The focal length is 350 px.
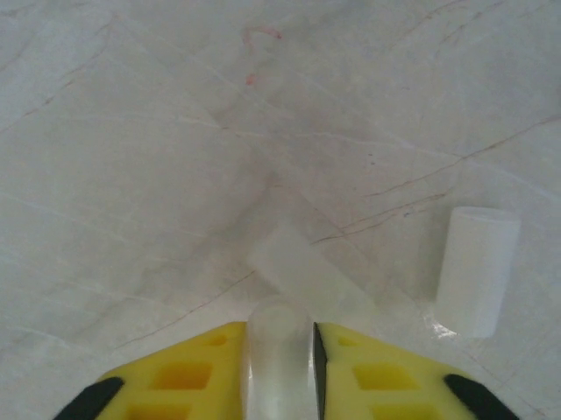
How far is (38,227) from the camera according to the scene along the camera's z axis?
0.350ft

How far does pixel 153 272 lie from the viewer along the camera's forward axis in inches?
4.19

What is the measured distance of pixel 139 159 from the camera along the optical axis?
98 millimetres

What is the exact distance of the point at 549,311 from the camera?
0.319ft

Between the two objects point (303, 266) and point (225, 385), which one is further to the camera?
point (303, 266)

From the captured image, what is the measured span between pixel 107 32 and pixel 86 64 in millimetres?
10

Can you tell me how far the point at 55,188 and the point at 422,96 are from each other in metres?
0.11

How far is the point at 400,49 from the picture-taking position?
0.09 metres

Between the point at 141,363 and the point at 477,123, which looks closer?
the point at 141,363

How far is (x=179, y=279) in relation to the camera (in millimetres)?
106

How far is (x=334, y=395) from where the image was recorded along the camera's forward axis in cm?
6.1

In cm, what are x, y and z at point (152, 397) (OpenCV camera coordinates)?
(-2.1, 3.1, 5.7)

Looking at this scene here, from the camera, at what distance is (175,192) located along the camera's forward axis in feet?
0.33

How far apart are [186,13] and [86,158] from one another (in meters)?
0.05

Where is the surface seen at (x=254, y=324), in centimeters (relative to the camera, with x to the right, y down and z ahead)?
(-0.6, 3.3, 10.0)

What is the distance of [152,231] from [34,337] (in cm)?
6.0

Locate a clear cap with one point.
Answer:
(279, 372)

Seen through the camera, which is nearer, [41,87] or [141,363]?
[141,363]
